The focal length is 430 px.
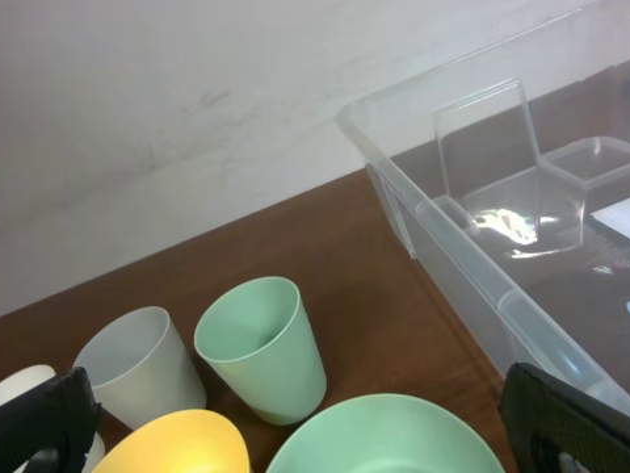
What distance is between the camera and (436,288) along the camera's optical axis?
1.199 feet

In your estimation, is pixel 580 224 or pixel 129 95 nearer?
pixel 580 224

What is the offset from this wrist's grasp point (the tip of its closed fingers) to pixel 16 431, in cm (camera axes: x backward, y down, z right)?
(2.7, -0.2, -4.6)

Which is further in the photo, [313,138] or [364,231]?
[313,138]

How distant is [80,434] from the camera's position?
0.088 m

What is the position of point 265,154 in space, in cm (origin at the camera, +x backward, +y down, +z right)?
(-60.0, -11.5, -7.0)

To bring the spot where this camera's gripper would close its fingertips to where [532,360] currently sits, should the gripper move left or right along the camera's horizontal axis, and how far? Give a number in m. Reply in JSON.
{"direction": "right", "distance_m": 0.077}

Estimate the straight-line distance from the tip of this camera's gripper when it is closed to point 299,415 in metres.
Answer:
0.216

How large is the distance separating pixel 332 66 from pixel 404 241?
27.8 centimetres

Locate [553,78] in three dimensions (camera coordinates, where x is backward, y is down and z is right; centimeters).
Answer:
(-42.6, -15.7, 23.6)

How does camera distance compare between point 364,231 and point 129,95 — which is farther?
point 129,95

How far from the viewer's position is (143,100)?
0.546 m

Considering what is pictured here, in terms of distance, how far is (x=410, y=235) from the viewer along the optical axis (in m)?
0.394

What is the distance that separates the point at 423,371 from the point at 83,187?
51.6cm

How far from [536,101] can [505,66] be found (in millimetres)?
50

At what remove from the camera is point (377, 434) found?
24.4cm

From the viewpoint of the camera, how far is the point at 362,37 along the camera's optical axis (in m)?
0.549

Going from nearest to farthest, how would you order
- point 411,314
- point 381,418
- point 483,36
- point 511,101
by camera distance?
point 381,418 → point 411,314 → point 511,101 → point 483,36

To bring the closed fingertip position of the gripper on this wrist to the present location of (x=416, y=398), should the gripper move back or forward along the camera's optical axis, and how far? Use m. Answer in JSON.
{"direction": "forward", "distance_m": 0.134}

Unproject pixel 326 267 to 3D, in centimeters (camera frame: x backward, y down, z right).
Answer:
(-44.9, 3.2, 1.1)

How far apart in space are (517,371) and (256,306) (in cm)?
24.7

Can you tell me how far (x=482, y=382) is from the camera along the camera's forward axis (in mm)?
278

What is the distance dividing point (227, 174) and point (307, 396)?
39.1cm

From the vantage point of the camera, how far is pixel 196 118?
56.5cm

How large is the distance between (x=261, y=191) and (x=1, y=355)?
1.341 feet

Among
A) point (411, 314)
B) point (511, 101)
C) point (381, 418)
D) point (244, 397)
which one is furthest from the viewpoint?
point (511, 101)

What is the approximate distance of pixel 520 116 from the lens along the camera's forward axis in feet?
1.434
